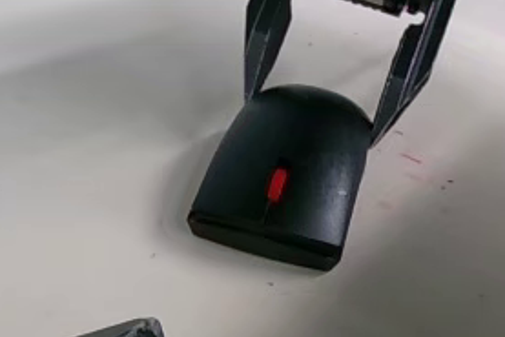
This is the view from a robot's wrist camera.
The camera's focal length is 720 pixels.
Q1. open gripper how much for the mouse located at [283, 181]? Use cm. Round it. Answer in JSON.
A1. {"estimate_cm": 6}

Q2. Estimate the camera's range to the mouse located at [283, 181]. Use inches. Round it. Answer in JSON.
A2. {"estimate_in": 11}

